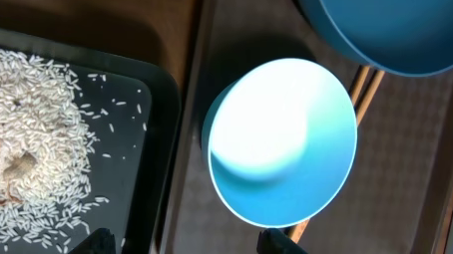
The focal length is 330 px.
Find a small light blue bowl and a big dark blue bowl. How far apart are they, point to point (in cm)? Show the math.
Small light blue bowl: at (278, 191), depth: about 26.2 cm
Big dark blue bowl: at (400, 6), depth: about 27.8 cm
Offset in the image plane: about 19.3 cm
Depth offset = 27.8 - 26.2 = 1.6 cm
Total distance = sqrt(offset in the image plane^2 + depth offset^2) = sqrt(19.3^2 + 1.6^2) = 19.4 cm
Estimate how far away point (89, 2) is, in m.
0.217
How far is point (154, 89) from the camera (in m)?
0.231
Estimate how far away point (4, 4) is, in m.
0.202
